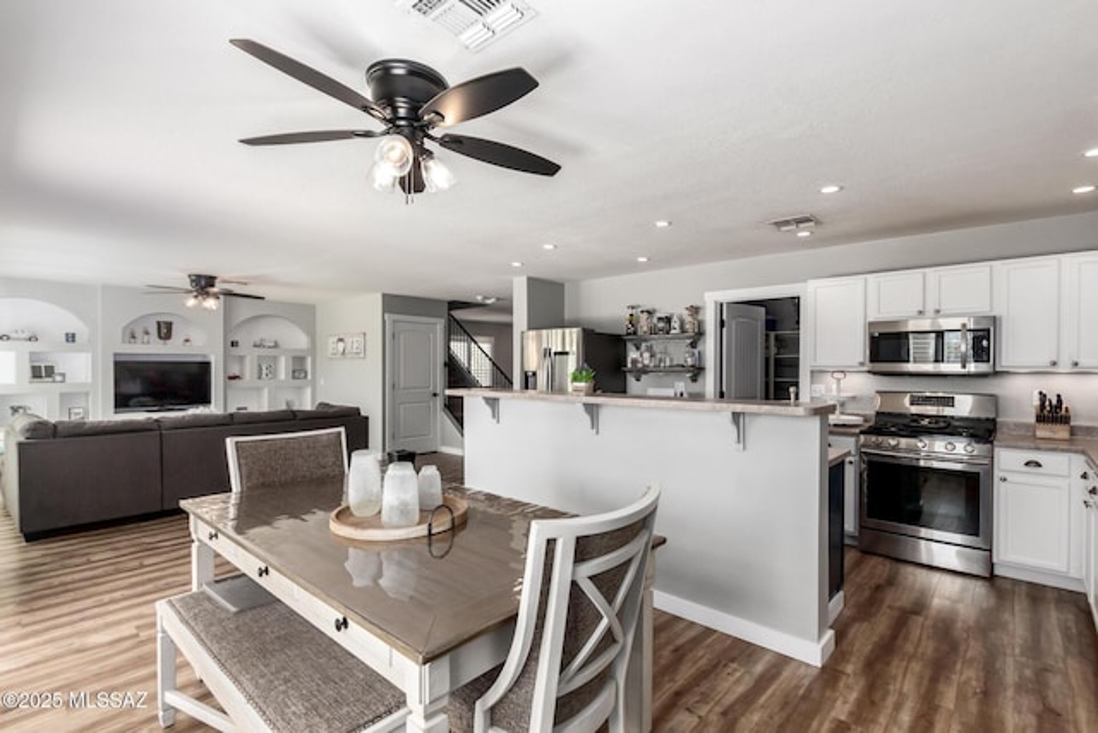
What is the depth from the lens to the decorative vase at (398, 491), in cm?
176.3
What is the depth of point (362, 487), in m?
1.86
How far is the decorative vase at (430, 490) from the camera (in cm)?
196.7
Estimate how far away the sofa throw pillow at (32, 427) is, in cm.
407.0
